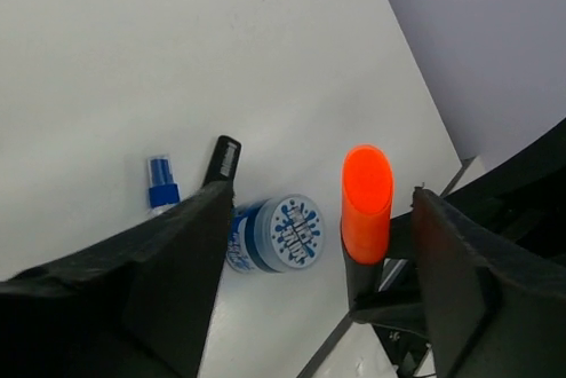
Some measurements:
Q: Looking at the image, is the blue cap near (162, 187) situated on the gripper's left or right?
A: Left.
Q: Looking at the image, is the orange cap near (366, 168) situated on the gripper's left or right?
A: Right.
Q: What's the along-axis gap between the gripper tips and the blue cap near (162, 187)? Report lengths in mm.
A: 111 millimeters.
